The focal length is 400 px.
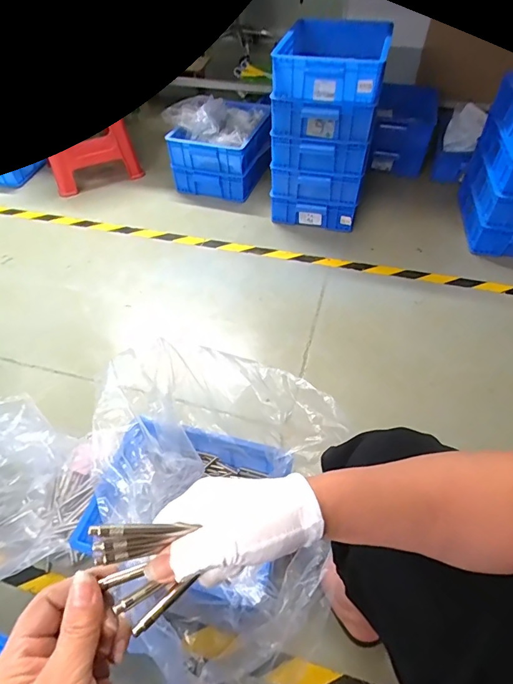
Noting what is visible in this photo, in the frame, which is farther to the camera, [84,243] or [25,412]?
[84,243]

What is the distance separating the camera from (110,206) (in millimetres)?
1572

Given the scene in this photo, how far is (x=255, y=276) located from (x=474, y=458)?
976 mm

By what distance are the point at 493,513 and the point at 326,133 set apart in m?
1.088

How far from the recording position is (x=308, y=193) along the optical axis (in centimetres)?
129.8

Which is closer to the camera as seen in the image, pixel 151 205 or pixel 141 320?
pixel 141 320

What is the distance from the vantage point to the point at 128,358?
2.343ft

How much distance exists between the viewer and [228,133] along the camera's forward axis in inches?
55.03

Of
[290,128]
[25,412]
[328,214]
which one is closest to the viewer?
[25,412]

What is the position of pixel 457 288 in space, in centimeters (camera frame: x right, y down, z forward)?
(60.6, -16.3, 121.4)

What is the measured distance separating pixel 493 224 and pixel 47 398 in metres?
1.357

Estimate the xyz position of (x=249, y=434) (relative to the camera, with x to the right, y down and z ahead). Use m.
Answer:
(-0.016, 0.218, 0.952)

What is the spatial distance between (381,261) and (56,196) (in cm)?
127.4

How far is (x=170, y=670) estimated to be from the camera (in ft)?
1.550

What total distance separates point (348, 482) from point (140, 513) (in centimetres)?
34.1

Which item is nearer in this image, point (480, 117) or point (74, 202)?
point (480, 117)

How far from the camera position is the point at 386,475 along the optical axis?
31.8 centimetres

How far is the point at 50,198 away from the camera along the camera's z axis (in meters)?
1.587

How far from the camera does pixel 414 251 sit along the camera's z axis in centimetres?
130.8

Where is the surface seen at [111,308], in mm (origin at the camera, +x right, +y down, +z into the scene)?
(-433, -100, 1201)

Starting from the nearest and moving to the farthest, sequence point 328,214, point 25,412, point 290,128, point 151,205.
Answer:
point 25,412
point 290,128
point 328,214
point 151,205

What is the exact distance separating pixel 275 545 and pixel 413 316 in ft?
3.428

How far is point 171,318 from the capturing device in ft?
3.977
